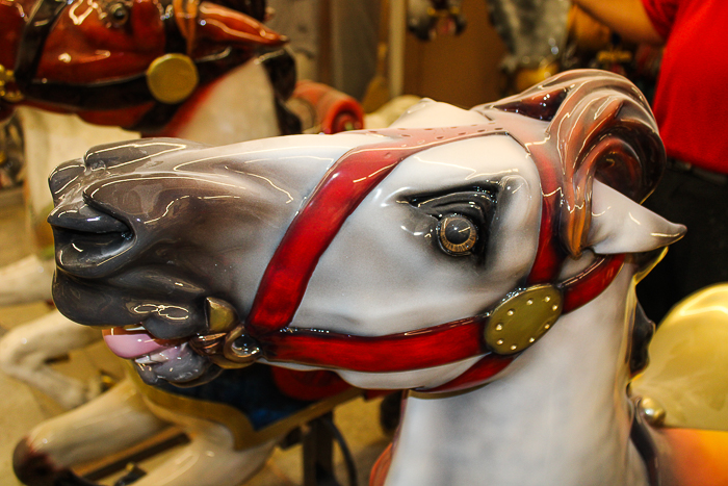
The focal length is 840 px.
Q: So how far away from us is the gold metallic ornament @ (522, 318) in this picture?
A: 73.0 cm.
